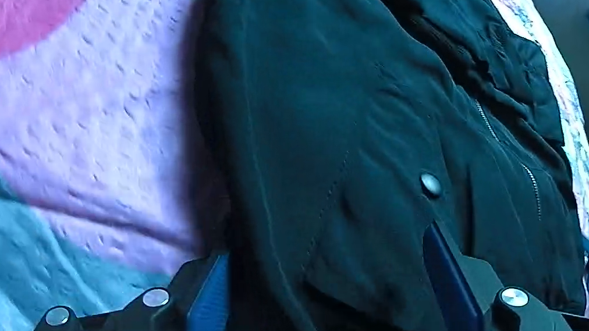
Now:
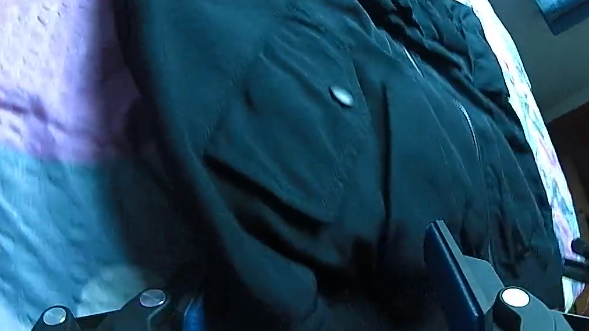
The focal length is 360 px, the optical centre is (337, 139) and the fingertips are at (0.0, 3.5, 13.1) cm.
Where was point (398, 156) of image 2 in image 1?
[479, 248]
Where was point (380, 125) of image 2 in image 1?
[464, 214]
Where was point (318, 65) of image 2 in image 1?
[409, 147]
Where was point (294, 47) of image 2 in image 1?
[386, 129]
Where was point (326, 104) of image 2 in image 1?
[416, 197]
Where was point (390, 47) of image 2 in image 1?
[467, 109]
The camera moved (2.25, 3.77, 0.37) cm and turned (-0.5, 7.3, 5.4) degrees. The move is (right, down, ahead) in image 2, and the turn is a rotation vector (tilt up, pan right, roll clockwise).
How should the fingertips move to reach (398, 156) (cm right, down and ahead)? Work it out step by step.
Match in image 1: (479, 248)
Lens distortion: too large to triangulate
Estimated depth ≈ 15.0 cm
Right of the camera = (x − centre x) × depth ÷ focal length = (398 − 337) × 15.0 ÷ 360 = 2.5 cm
Down from the camera = (y − centre y) × depth ÷ focal length = (156 − 139) × 15.0 ÷ 360 = 0.7 cm
From the fingertips = (right, down, depth) − fingertips = (2.5, 0.7, 15.0) − (0.0, 3.5, 13.1) = (2.5, -2.8, 1.9) cm
Is that point where the fingertips would close? no
